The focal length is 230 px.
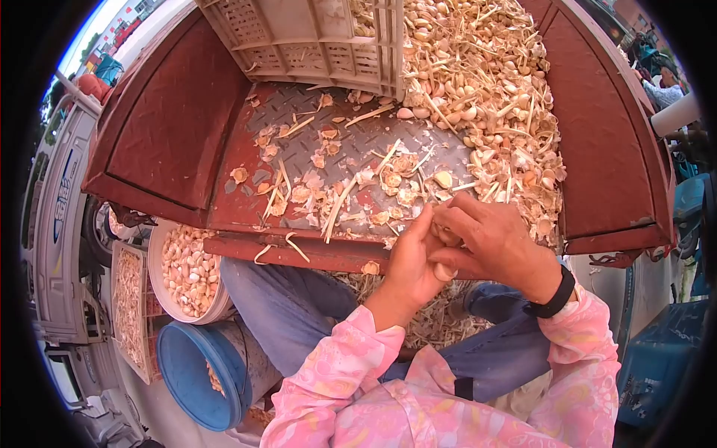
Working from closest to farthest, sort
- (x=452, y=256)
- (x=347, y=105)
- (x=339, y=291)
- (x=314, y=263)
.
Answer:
(x=452, y=256)
(x=314, y=263)
(x=347, y=105)
(x=339, y=291)

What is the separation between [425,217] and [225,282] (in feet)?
1.13

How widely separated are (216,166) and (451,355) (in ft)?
1.70

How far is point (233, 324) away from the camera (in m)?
0.53

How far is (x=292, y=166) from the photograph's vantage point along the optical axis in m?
0.33

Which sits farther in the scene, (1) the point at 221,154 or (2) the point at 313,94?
(2) the point at 313,94

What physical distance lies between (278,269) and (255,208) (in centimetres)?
13.1

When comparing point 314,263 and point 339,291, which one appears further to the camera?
point 339,291

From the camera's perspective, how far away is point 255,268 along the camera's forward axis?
35.0 cm

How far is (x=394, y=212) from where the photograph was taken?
0.31 m

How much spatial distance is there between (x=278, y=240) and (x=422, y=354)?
311 mm

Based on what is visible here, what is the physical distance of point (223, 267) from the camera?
0.34 metres

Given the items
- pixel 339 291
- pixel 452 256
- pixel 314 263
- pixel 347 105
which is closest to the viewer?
pixel 452 256

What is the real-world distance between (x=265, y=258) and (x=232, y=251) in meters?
0.06

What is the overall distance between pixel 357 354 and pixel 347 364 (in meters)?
0.02

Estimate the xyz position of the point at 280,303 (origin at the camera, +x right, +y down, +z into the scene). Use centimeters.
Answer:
(-14.9, 12.5, 35.4)

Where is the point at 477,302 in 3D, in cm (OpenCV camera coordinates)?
(27.2, 18.2, 51.1)

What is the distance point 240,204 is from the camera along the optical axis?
1.046 ft

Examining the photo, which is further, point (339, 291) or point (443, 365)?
point (339, 291)

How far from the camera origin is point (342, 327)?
0.25 m

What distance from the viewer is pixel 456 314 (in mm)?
583

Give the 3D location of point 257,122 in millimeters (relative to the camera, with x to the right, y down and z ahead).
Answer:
(-201, -194, 346)

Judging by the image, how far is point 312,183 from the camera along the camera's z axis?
0.32m
